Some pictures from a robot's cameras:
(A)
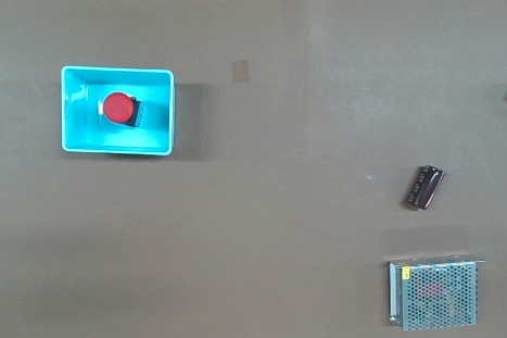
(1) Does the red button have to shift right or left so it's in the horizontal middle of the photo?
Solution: right
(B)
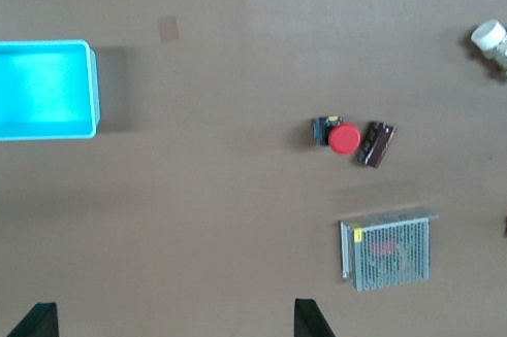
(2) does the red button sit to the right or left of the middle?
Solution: right
